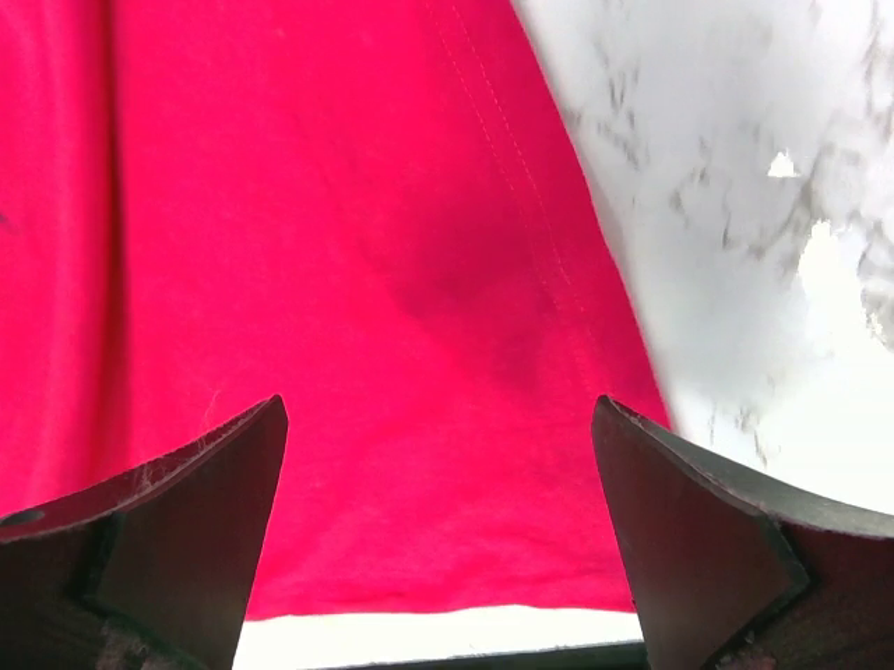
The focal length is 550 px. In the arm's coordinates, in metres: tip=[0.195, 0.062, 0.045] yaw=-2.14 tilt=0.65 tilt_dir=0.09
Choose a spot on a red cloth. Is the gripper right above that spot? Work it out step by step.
Red cloth: at (317, 203)
Going straight down, the gripper lands at: (479, 368)
Offset right in the picture ≈ -0.059 m
Offset up in the picture ≈ 0.049 m
Picture right, in the arm's axes = (cos(yaw), sin(yaw)) = (cos(-2.14), sin(-2.14)) = (-0.539, -0.842)
Picture up, in the arm's axes = (-sin(yaw), cos(yaw)) = (0.842, -0.539)
Move = offset right × picture right + offset up × picture up = -0.059 × (-0.539, -0.842) + 0.049 × (0.842, -0.539) = (0.073, 0.023) m
Goal = tip + move = (0.195, 0.062) + (0.073, 0.023) = (0.268, 0.085) m
Length of the move = √(0.073² + 0.023²) = 0.077 m
Lined up (within 0.02 m)? 0.077 ≥ 0.02, so no
